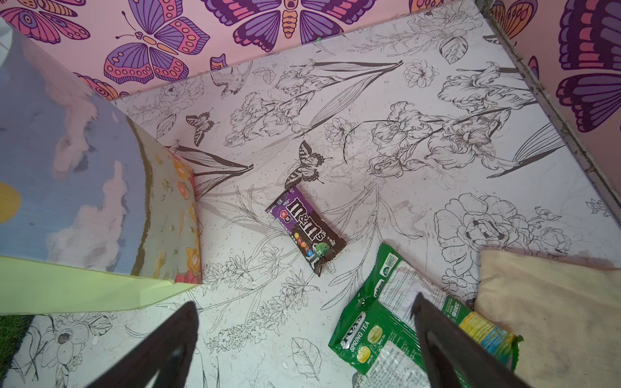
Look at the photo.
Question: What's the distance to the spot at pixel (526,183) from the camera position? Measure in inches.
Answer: That's 11.4 in.

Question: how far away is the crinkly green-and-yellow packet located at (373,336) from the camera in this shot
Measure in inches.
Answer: The crinkly green-and-yellow packet located at (373,336) sits about 9.3 in away.

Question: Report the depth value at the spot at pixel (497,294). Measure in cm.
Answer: 24.4 cm from the camera.

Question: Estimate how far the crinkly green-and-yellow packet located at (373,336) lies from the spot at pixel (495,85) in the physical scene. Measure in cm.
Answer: It's about 40.3 cm.

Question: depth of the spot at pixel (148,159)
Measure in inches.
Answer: The depth is 11.0 in.

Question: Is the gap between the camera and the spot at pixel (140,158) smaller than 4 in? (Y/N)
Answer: N.

